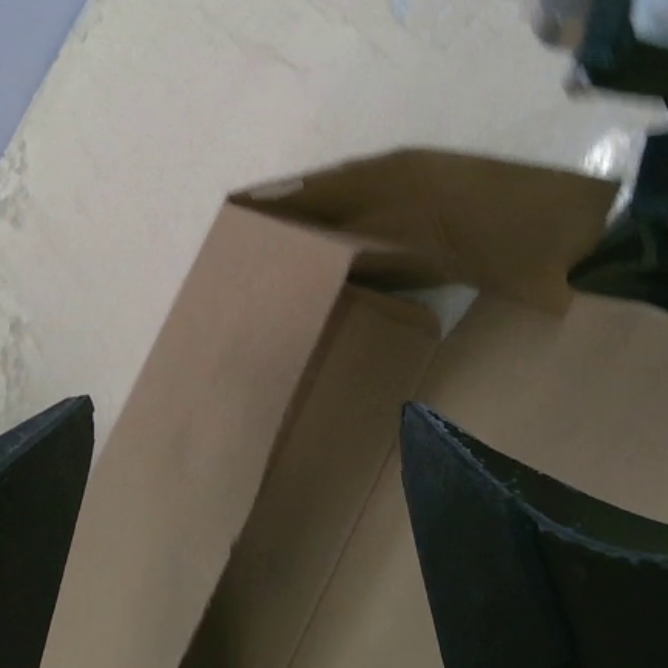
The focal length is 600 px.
Is the robot's tool lined up with the cardboard near <221, 440>, allowing 2cm of error? Return JSON. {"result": false}
How far must the end effector move forward until its tips are level with the cardboard near <221, 440>, in centimetres? A rough figure will do. Return JSON. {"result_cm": 2}
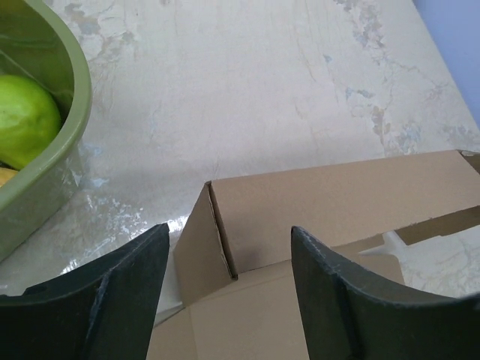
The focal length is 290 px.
How far must the end effector move forward until its tips are level with the cardboard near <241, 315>, in centimetres? A rough figure will do. Return JSON. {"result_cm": 3}
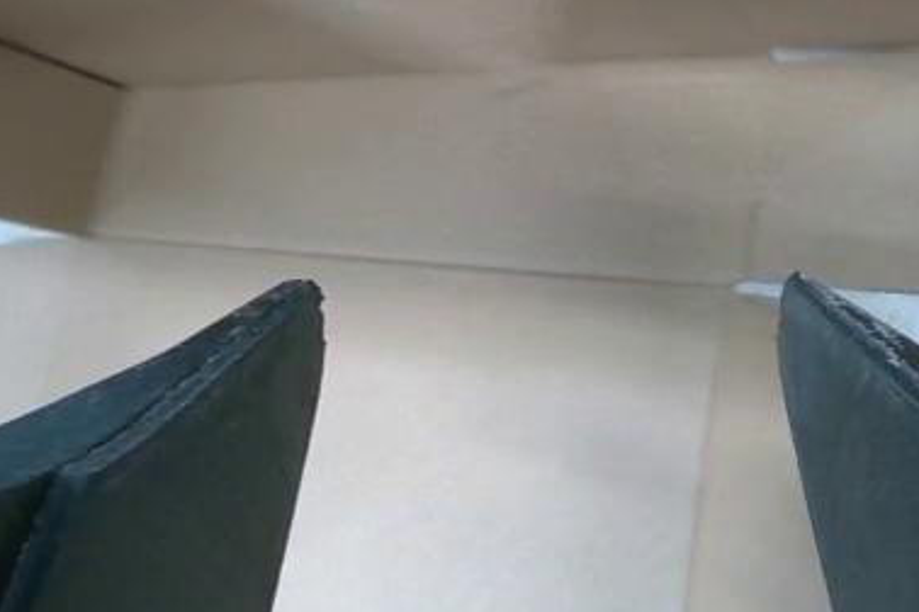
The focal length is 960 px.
How far must the end effector move forward until its tips are level with the cardboard near <861, 171>, in centimetres? A rough figure will do. Return JSON. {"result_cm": 6}
